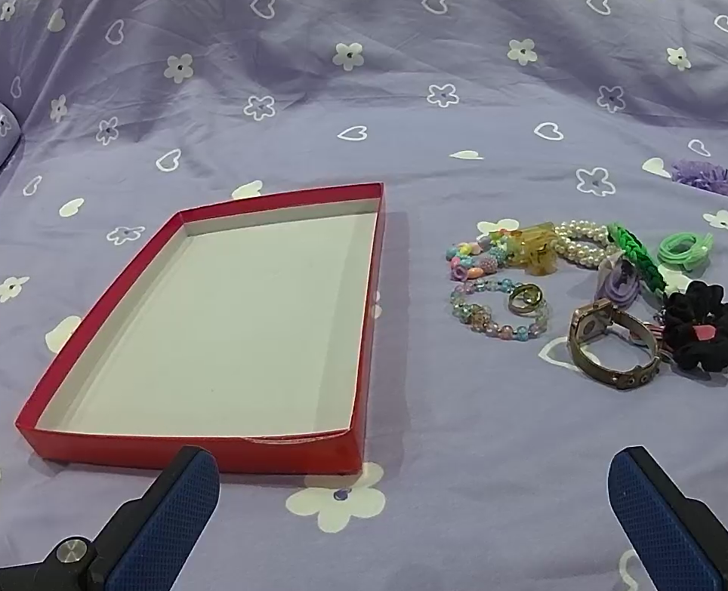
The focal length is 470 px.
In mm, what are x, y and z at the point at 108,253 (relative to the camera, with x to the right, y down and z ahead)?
(-256, -43, 416)

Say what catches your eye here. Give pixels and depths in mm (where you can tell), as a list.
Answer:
- purple scrunchie (703, 173): 400 mm
- pastel bead bracelet (497, 312)
- wristwatch (609, 341): 257 mm
- black scrunchie (711, 322): 233 mm
- shallow red tray (359, 304)

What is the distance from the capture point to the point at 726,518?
13.6cm

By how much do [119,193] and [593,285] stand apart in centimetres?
52.7

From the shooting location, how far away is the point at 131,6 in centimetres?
52.5

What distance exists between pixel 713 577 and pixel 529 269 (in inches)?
11.47

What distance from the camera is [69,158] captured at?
0.577m

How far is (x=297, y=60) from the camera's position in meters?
0.571

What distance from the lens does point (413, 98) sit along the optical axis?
0.581 m

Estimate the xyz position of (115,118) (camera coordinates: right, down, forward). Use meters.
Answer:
(-0.368, -0.259, 0.578)

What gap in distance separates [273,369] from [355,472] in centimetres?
9.5

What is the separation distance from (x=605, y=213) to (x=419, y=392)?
0.890 ft

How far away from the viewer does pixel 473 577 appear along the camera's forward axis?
0.142 metres

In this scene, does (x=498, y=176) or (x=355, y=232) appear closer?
(x=355, y=232)

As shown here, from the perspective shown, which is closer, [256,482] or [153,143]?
[256,482]

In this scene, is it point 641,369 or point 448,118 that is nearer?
point 641,369

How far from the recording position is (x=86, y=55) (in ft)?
1.825

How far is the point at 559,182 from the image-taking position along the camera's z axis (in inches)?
16.97
